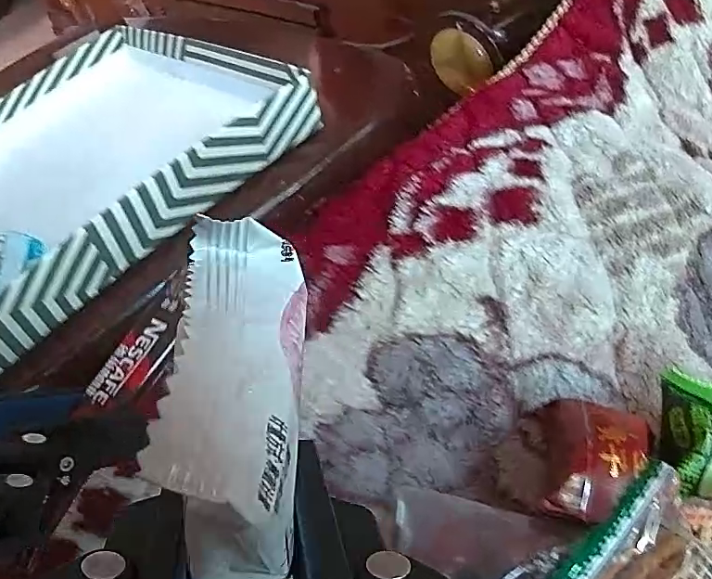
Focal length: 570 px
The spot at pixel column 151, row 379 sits 18.8 cm from the camera.
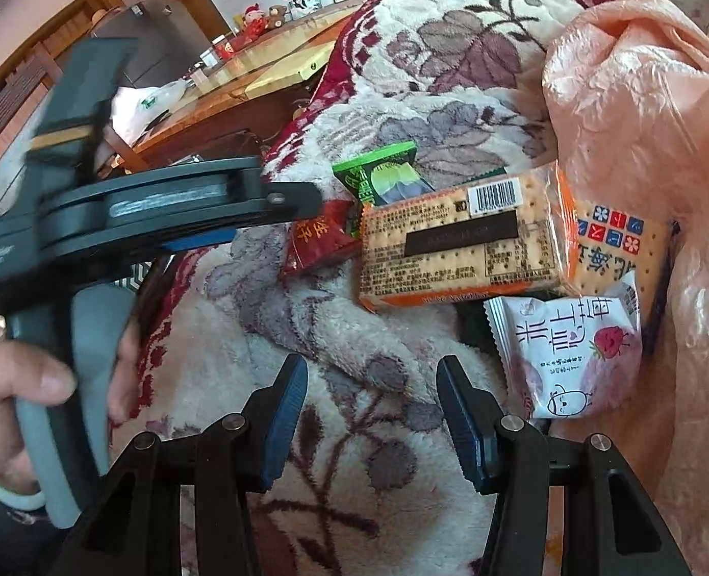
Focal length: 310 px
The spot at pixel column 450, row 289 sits 14.0 cm from the camera.
